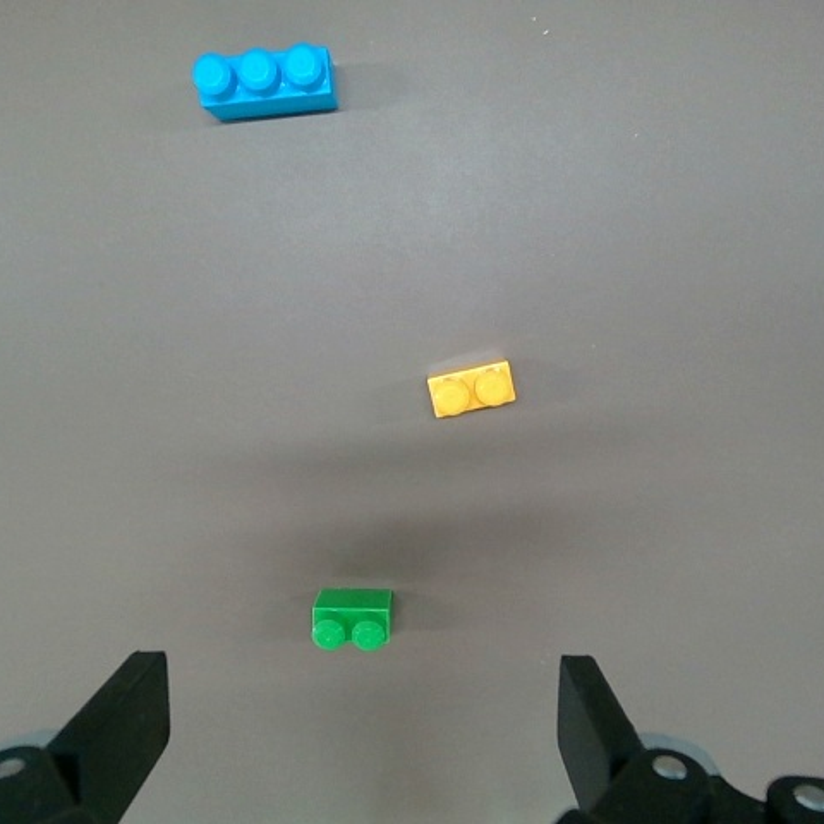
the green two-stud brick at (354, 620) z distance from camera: 21.1 inches.
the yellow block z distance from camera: 19.5 inches.
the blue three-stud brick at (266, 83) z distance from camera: 17.9 inches.
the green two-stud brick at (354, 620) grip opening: 2.5 inches.
